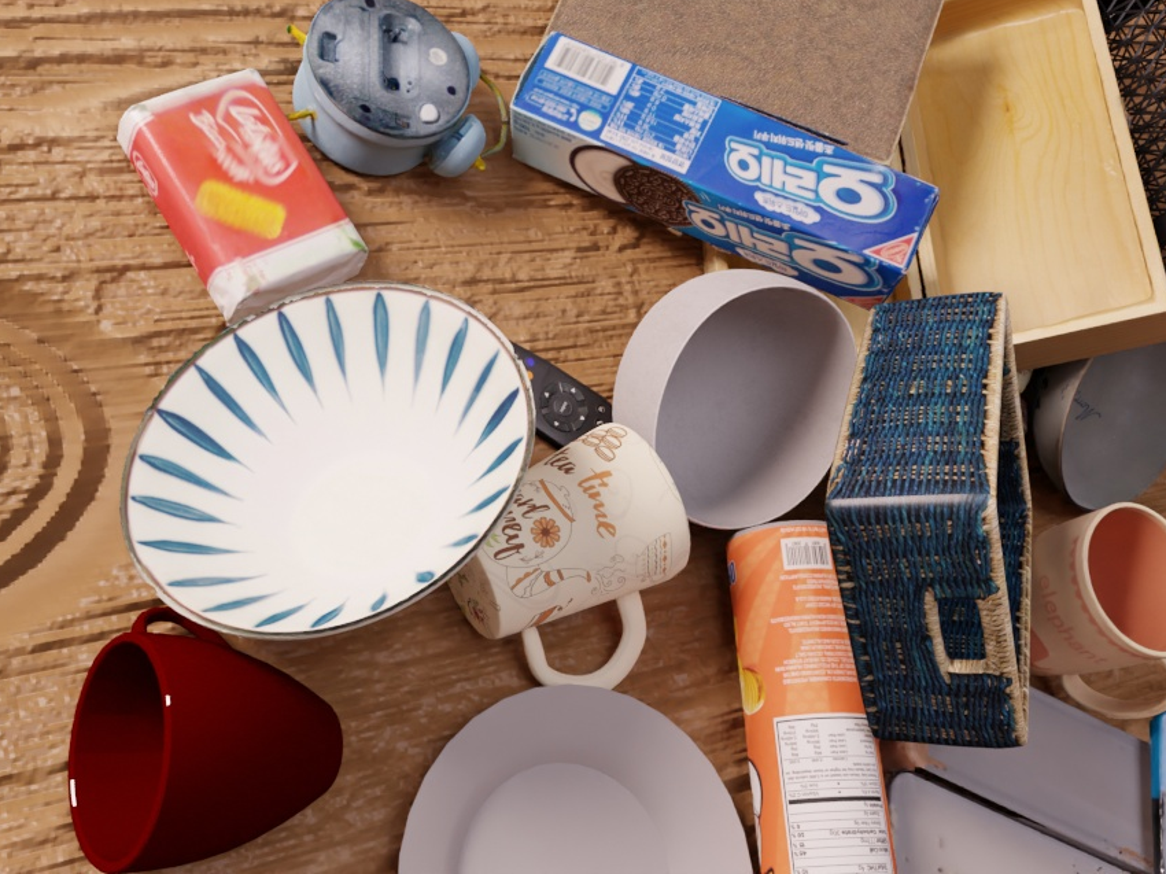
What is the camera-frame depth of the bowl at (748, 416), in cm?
64.9
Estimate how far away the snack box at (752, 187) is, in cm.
67.9
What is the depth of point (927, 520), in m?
0.577
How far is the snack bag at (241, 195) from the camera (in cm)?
61.3
